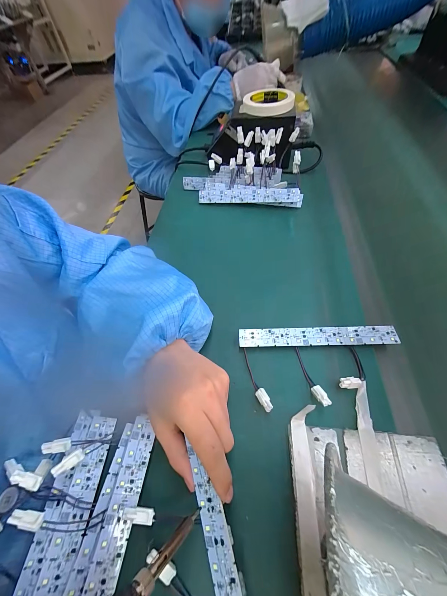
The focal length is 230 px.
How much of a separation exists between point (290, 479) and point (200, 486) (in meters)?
0.089

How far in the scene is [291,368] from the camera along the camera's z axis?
0.280 metres

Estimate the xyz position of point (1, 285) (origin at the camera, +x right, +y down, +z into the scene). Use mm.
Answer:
(-217, -12, 227)

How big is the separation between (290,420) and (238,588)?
128mm

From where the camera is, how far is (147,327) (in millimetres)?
215

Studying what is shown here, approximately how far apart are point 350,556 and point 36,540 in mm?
272

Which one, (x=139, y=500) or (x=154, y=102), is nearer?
(x=139, y=500)

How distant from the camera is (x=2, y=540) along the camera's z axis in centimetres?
21.6

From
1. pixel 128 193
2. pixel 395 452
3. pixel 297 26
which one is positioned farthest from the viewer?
pixel 128 193

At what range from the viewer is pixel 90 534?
0.660ft

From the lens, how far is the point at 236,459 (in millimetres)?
234

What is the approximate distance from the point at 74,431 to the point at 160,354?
0.131m

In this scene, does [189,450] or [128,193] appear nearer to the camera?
[189,450]

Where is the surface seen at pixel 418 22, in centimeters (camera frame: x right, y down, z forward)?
(93.5, -132.0, 110.6)

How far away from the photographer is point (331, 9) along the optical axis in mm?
620

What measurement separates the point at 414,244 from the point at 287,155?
310 millimetres

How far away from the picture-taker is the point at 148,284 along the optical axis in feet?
0.882

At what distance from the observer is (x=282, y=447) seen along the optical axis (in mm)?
235

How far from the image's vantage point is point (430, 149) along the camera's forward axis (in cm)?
54.2

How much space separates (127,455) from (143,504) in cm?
4.4

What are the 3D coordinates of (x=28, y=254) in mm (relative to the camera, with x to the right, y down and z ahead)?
(-216, -49, 256)

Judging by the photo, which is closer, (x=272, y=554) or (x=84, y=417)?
(x=272, y=554)

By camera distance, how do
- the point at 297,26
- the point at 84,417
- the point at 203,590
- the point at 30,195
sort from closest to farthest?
1. the point at 203,590
2. the point at 84,417
3. the point at 30,195
4. the point at 297,26
